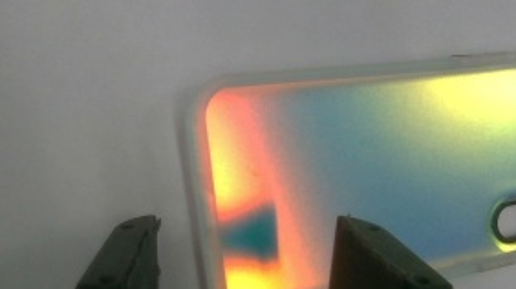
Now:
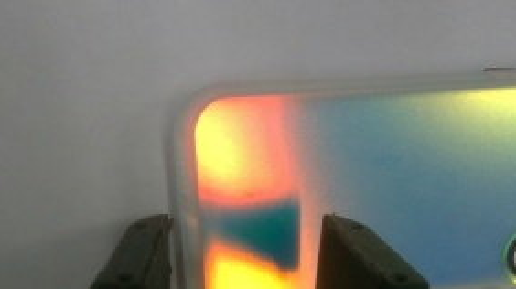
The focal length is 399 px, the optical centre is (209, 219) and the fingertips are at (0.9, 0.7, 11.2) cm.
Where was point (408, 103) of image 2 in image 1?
[387, 89]
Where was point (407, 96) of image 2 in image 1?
[385, 82]
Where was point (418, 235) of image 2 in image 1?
[408, 208]
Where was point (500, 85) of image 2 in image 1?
[465, 70]
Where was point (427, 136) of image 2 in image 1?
[406, 117]
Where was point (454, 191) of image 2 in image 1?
[436, 166]
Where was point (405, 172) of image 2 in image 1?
[391, 151]
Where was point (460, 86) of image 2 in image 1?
[431, 71]
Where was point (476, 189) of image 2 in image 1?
[456, 164]
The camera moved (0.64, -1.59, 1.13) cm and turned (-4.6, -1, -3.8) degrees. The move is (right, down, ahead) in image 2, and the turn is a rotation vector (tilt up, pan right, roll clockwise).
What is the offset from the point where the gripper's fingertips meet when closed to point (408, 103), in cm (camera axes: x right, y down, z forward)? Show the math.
In image 1: (387, 89)
Lens distortion: small
With the camera's turn undone = (387, 89) rotated by (4.6, 1, 3.8) degrees = (410, 64)
Disparity in y = 64 - 103 = -39 px
Pixels from centre = 64 - 219 = -155 px
Depth = (focal length * move down - pixels from centre * move ahead) / disparity = (399 * (-1.59) - (-155) * 1.13) / (-39) = (-634.41 - (-175.15)) / (-39) = -459.26 / (-39) = 11.8 cm
Right of the camera = (x - centre x) * depth / focal length = (408 - 209) * 11.8 / 399 = 5.9 cm
Down from the camera = (y - centre y) * depth / focal length = (103 - 219) * 11.8 / 399 = -3.4 cm
From the fingertips = (right, down, depth) - fingertips = (5.9, -3.4, 11.8) - (0.9, 0.7, 11.2) = (5.0, -4.1, 0.6) cm
Is that point where the fingertips would close? no
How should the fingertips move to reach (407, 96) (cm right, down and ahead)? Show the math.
In image 1: (385, 82)
Lens distortion: small
With the camera's turn undone = (385, 82) rotated by (4.6, 1, 3.8) degrees = (409, 57)
Disparity in y = 57 - 96 = -39 px
Pixels from centre = 57 - 219 = -162 px
Depth = (focal length * move down - pixels from centre * move ahead) / disparity = (399 * (-1.59) - (-162) * 1.13) / (-39) = (-634.41 - (-183.06)) / (-39) = -451.35 / (-39) = 11.6 cm
Right of the camera = (x - centre x) * depth / focal length = (407 - 209) * 11.6 / 399 = 5.8 cm
Down from the camera = (y - centre y) * depth / focal length = (96 - 219) * 11.6 / 399 = -3.6 cm
From the fingertips = (right, down, depth) - fingertips = (5.8, -3.6, 11.6) - (0.9, 0.7, 11.2) = (4.9, -4.3, 0.4) cm
Is that point where the fingertips would close? no
